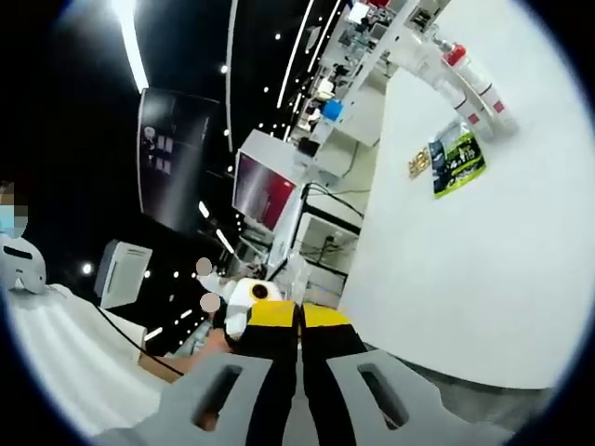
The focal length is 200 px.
Compute the depth of the point at (x=169, y=77) in camera coordinates. -> 151cm.
Checking: how far is the point at (x=326, y=240) from my camera right now? -> 227cm.
For the log: distance between the point at (x=326, y=240) and the point at (x=413, y=240)? -> 199cm.
At what distance from the camera does the point at (x=365, y=299) appear? -> 35cm.
In this photo, does the point at (x=413, y=240) lie less than 50cm from the point the shot was taken from? -> Yes.
The point at (x=373, y=245): less than 20cm from camera? -> No.
51cm — is the point at (x=421, y=301) closer than that to the camera? -> Yes.
